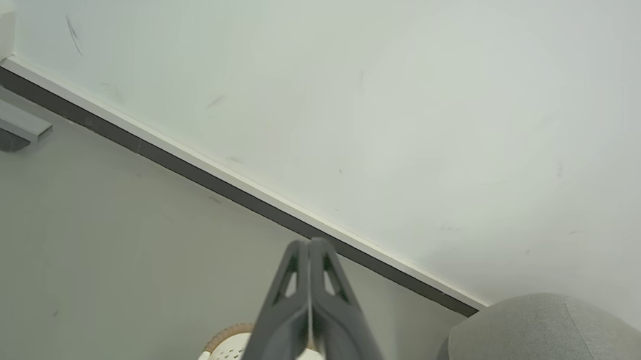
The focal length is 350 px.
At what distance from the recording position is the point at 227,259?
66.5 cm

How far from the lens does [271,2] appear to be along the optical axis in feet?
1.897

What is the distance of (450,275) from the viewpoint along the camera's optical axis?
2.903ft

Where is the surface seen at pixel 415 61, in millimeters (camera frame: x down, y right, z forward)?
(-195, 156, 614)

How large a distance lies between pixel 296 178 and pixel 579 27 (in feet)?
1.754

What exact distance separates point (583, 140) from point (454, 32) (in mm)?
326

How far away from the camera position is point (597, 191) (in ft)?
2.375

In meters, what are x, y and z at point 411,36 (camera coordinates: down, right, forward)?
(-0.228, 0.145, 0.594)

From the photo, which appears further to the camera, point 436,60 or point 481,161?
point 481,161

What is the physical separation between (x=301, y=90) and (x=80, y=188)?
0.432 metres

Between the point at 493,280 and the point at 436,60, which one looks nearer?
the point at 436,60

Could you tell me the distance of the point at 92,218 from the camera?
0.568 metres

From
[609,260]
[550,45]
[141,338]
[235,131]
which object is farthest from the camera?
[609,260]

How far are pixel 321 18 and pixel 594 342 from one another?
2.113ft

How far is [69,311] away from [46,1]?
0.519m

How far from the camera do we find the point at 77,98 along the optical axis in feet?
2.183

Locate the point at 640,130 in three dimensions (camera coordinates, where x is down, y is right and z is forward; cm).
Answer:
(-8.9, 57.4, 65.1)

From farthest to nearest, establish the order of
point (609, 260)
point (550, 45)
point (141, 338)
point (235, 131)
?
1. point (609, 260)
2. point (235, 131)
3. point (550, 45)
4. point (141, 338)

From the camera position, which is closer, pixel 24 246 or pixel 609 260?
pixel 24 246

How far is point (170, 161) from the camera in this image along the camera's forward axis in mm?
737

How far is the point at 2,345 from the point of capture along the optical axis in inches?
14.84

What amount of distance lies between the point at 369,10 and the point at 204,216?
48.0 cm

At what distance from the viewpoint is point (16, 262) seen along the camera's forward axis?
454 mm
